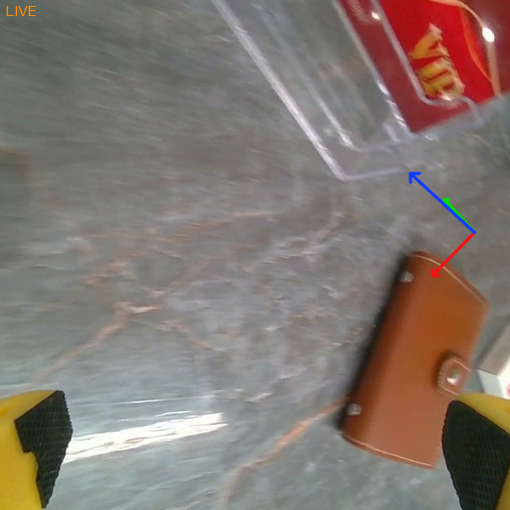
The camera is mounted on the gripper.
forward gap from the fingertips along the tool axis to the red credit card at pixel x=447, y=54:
104 mm
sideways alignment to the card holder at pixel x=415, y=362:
Right by 84 mm
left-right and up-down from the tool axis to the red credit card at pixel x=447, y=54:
Right by 71 mm, then up by 72 mm
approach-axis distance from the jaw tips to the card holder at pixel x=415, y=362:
105 mm
